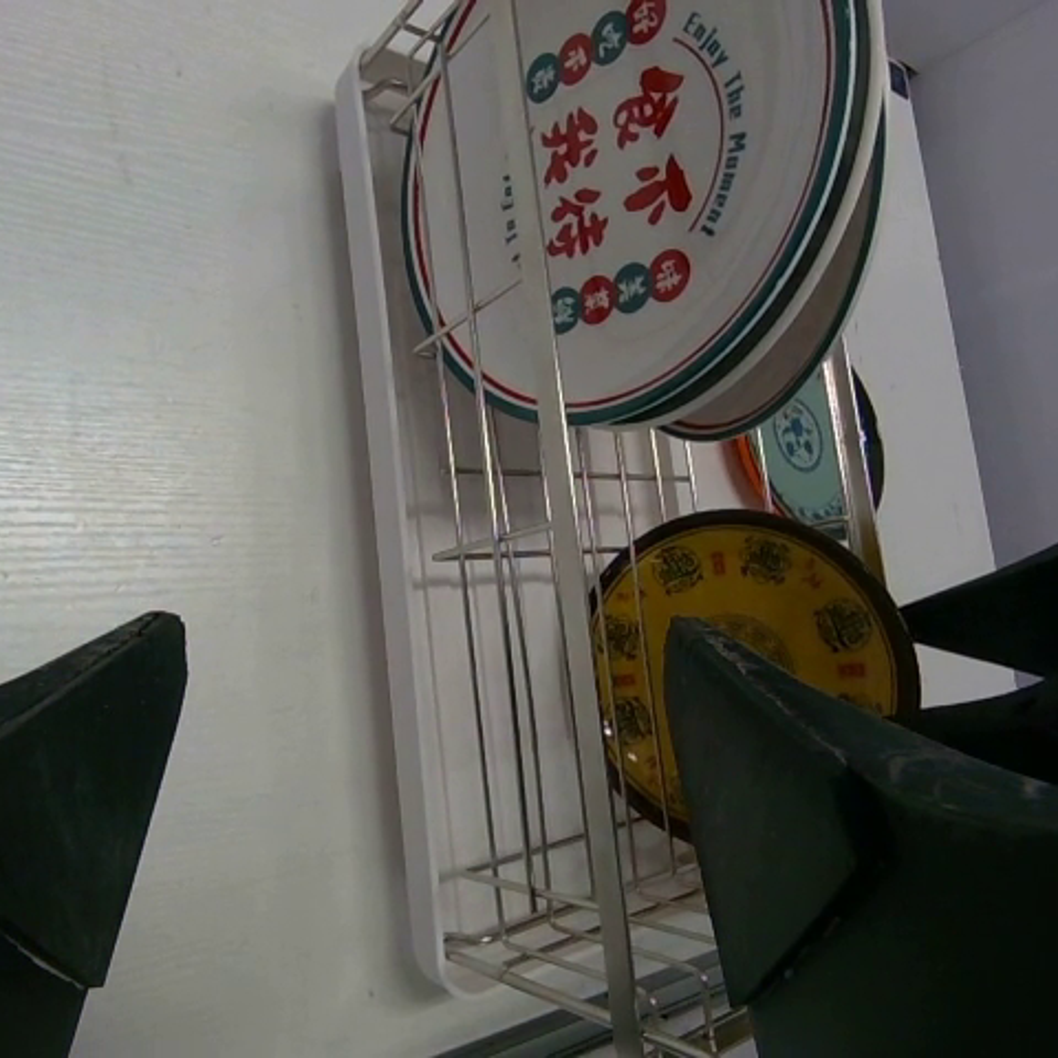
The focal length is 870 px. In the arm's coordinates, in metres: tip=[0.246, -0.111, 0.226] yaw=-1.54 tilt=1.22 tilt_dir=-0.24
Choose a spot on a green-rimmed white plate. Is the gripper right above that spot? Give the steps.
Green-rimmed white plate: at (644, 201)
Spot straight below the gripper: (98, 695)
Error right in the image ≈ 0.134 m
Error up in the image ≈ 0.175 m
Image right, in the arm's axes = (cos(yaw), sin(yaw)) = (cos(-1.54), sin(-1.54)) = (0.031, -1.000)
Image up, in the arm's axes = (-sin(yaw), cos(yaw)) = (1.000, 0.031)
Move = error right × image right + error up × image up = 0.134 × (0.031, -1.000) + 0.175 × (1.000, 0.031) = (0.179, -0.129) m
New position = tip + move = (0.246, -0.111) + (0.179, -0.129) = (0.425, -0.240) m
Distance to move = √(0.179² + (-0.129)²) = 0.221 m
Lined up (within 0.02 m)? 0.221 ≥ 0.02, so no
